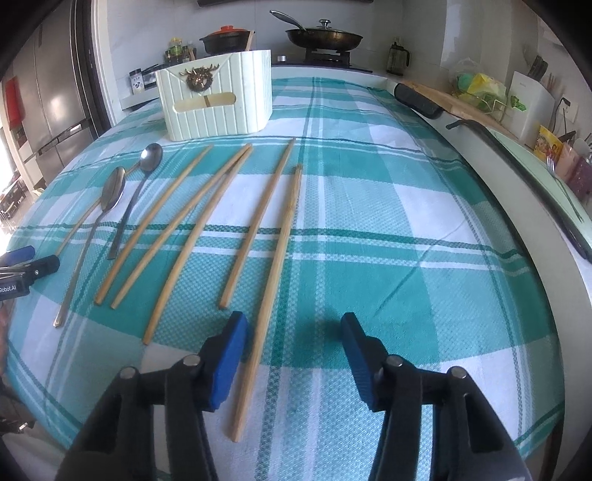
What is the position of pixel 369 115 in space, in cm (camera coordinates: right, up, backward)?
(14.5, 26.2, -34.9)

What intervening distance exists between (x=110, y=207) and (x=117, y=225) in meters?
0.04

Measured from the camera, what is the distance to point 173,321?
12.2cm

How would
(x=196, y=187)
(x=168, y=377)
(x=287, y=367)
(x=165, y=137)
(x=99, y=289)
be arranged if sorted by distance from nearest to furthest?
(x=168, y=377)
(x=287, y=367)
(x=99, y=289)
(x=196, y=187)
(x=165, y=137)

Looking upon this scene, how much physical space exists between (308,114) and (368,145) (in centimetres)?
13.7

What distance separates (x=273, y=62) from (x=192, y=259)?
0.85 m

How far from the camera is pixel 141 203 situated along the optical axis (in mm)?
195

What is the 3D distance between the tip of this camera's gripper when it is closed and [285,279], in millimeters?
26

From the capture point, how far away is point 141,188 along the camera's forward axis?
0.698 ft

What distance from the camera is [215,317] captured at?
4.95 inches

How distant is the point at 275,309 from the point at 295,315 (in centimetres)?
1.2

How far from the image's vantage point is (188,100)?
0.781ft

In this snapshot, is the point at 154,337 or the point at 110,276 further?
the point at 110,276

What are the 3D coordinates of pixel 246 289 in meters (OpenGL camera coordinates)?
(-0.028, -0.021, -0.138)

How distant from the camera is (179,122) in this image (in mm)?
264

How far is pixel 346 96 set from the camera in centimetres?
45.6

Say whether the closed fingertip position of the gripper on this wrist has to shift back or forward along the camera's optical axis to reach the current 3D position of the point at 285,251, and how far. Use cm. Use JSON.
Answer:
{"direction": "forward", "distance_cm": 2.6}

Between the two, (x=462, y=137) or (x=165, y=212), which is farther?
(x=462, y=137)

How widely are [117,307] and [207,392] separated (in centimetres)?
11.4

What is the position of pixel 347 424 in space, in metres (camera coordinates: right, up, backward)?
(0.028, -0.084, -0.088)

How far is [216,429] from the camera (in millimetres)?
85

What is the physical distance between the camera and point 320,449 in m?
0.08

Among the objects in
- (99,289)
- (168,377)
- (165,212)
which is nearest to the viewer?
(168,377)

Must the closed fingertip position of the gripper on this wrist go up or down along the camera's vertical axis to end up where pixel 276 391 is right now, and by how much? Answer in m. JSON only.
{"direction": "down", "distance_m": 0.032}

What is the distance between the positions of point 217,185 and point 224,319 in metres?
0.14

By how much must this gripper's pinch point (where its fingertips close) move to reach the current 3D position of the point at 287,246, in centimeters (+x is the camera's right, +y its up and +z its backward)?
(-0.5, 4.3, -3.0)

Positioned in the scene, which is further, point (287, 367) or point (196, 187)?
point (196, 187)
